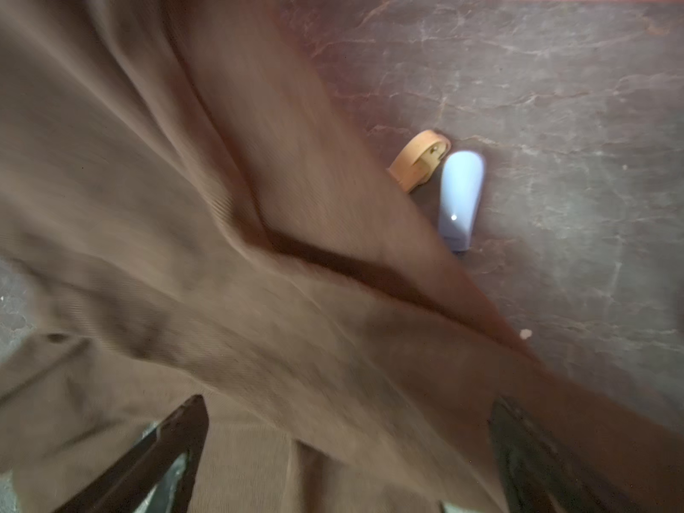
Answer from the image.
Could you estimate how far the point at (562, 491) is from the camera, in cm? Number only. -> 6.2
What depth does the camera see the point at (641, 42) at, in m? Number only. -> 0.220
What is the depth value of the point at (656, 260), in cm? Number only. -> 17.3
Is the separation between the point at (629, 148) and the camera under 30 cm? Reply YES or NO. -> YES
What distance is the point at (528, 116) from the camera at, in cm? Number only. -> 22.7
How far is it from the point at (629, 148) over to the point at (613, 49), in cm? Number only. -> 8.9
